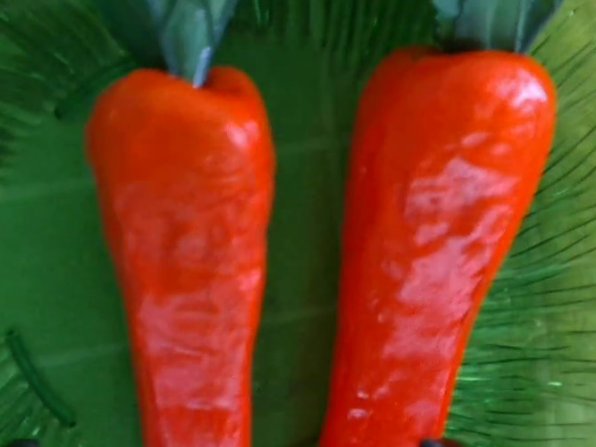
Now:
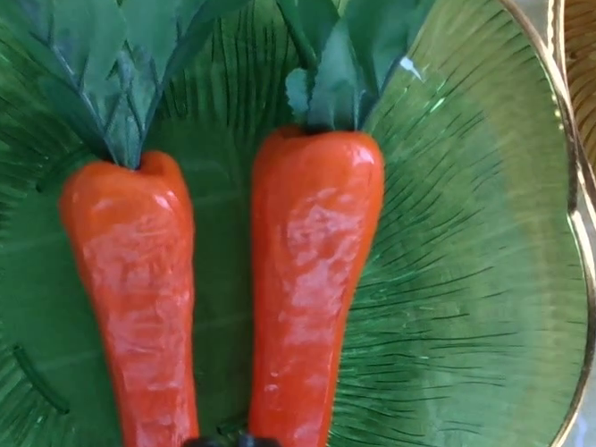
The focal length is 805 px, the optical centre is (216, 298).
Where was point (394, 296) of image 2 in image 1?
[521, 298]
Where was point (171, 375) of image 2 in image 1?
[221, 389]
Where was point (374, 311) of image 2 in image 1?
[493, 317]
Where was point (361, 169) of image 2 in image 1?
[527, 108]
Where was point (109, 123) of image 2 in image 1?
[170, 14]
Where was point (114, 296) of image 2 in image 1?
[153, 269]
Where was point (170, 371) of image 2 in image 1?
[221, 383]
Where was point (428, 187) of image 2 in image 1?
[583, 154]
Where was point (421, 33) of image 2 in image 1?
out of view
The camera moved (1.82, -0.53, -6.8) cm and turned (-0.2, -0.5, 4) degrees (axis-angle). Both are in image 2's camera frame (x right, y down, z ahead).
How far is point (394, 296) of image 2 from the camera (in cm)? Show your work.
In image 1: (521, 298)
Lens distortion: small
Without the rotation = (521, 298) rotated by (0.2, 0.5, -4) degrees = (528, 274)
Shift in x = 528 - 394 = 134 px
Pixels from centre = 528 - 216 = 312 px
Depth = (focal length × move right - pixels from centre × move ahead) / shift = (805 × 1.82 - 312 × (-6.8)) / 134 = (1465.1 - (-2121.6)) / 134 = 3586.7 / 134 = 26.8 cm
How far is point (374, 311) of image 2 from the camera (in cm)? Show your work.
In image 1: (493, 317)
Lens distortion: small
Without the rotation = (493, 317) rotated by (0.2, 0.5, -4) degrees = (501, 295)
Shift in x = 501 - 374 = 127 px
Pixels from centre = 501 - 216 = 285 px
Depth = (focal length × move right - pixels from centre × move ahead) / shift = (805 × 1.82 - 285 × (-6.8)) / 127 = (1465.1 - (-1938)) / 127 = 3403.1 / 127 = 26.8 cm
